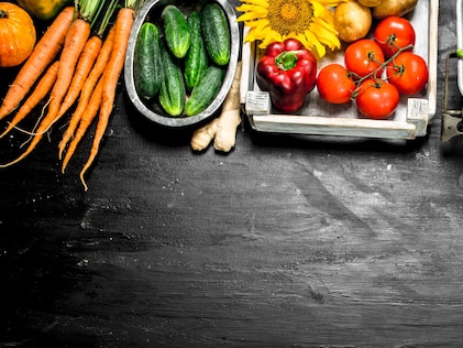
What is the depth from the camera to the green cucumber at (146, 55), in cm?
216.6
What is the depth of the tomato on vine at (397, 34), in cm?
210.9
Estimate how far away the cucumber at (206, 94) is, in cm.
218.2
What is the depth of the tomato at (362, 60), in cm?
210.4
